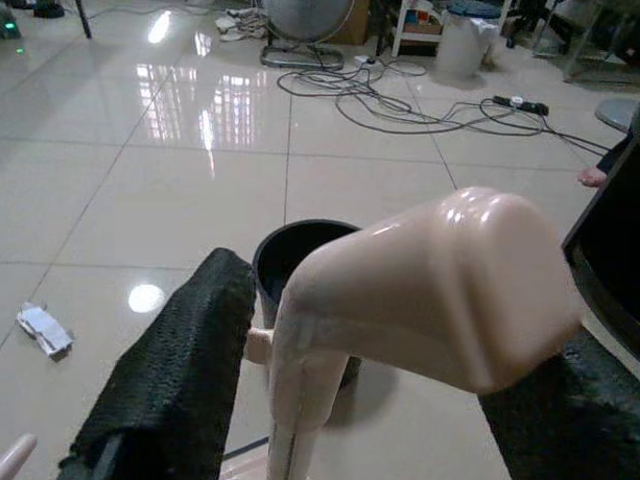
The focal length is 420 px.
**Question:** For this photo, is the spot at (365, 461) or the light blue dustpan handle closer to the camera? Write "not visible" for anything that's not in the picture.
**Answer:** not visible

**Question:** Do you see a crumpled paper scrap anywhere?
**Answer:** Yes.

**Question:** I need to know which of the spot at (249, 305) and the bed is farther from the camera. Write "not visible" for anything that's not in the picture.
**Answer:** not visible

